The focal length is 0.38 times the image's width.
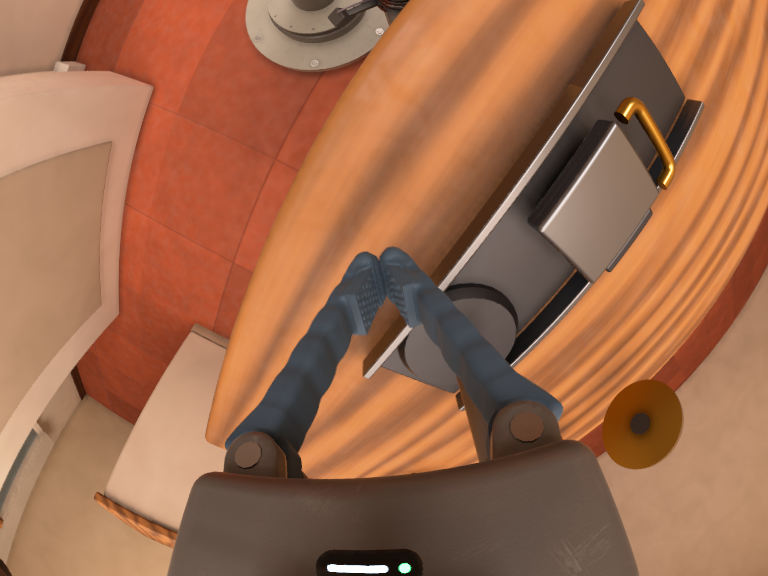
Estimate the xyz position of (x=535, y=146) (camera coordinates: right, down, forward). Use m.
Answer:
(0.103, -0.096, 0.167)

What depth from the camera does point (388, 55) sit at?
0.152m

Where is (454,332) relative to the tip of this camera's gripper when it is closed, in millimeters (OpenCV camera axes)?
(26, 25, -73)

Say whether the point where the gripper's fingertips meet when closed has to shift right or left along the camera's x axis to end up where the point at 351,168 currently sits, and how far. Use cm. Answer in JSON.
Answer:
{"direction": "left", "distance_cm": 2.2}

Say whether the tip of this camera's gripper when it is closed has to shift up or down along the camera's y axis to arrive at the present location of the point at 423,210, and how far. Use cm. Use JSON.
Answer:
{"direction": "up", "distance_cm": 4.8}

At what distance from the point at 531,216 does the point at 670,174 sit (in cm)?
13.4

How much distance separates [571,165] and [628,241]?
81 mm

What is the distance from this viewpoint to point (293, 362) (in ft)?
0.349

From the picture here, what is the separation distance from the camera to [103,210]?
0.846 m

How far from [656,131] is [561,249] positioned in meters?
0.122

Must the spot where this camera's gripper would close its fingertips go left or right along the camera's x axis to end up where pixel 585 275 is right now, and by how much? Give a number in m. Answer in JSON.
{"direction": "right", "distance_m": 0.154}

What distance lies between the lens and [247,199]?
3.479ft

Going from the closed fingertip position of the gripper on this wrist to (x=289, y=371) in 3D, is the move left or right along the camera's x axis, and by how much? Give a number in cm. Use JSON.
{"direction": "left", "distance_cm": 3.4}

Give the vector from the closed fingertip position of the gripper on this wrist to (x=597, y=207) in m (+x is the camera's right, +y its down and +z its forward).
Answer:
(0.146, -0.045, -0.017)

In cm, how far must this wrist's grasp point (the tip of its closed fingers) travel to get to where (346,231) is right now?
6.0

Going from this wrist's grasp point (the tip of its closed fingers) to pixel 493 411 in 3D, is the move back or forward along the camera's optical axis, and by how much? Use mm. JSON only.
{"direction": "back", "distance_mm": 96}

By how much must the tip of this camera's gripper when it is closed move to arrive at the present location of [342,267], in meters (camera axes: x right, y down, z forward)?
(-0.032, -0.007, 0.057)

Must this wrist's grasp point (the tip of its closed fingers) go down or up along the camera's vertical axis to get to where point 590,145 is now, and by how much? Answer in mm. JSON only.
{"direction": "up", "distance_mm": 85}

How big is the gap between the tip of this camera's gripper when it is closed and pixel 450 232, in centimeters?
7.6

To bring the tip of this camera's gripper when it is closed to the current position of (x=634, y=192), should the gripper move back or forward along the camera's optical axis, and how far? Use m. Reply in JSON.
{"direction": "back", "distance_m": 0.024}
